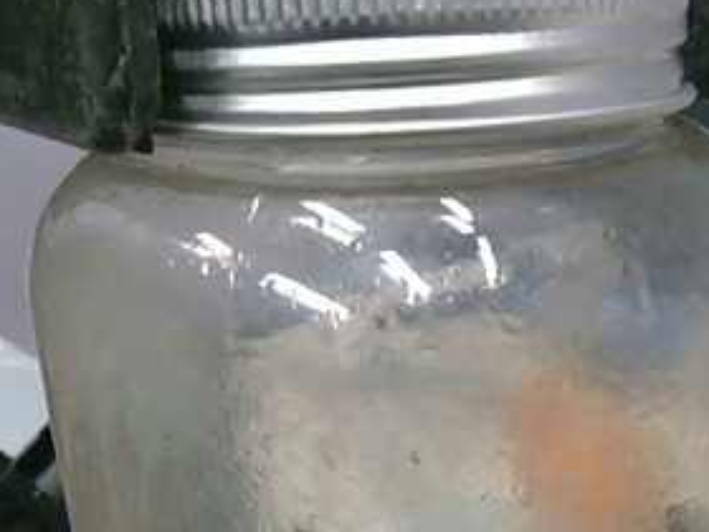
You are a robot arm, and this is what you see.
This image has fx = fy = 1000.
1. Less than 3.1 cm from the camera: is that where the spot at pixel (636,515) is? True or false?
false
2. Checking: how far is the spot at pixel (31,62) from my camera right now? [centimeters] Tell me briefly.
Maybe 8.0 cm.
3. Measure how far the spot at pixel (188,520) and the spot at pixel (305,307) are from each other. [centimeters] Tell me briefly.
roughly 2.1 cm
4. What's the depth of the spot at pixel (515,388) in this frame? [centimeters] Tell me briefly.
Around 7.0 cm.
5. distance from camera to the spot at pixel (305,307)? [centimeters] Answer in a sentence.
I'd estimate 6.9 cm.
